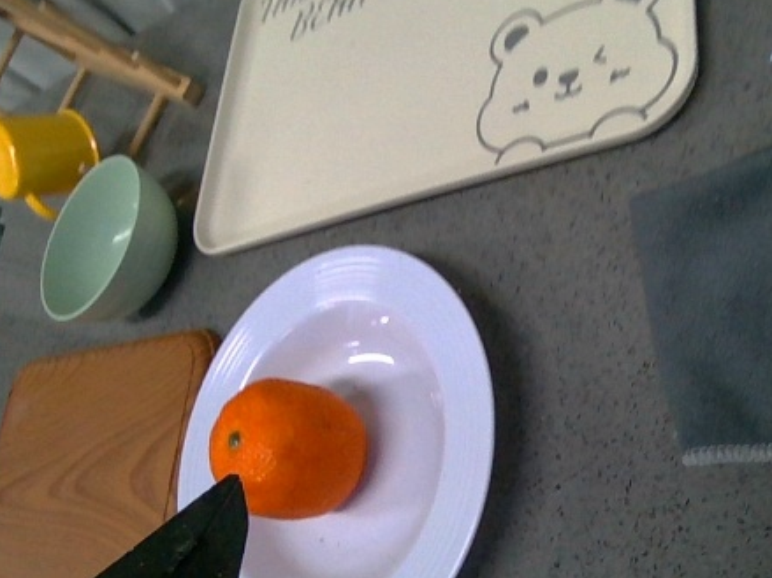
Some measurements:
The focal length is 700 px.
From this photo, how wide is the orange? 7.7cm
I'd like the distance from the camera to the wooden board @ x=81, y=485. 51.1cm
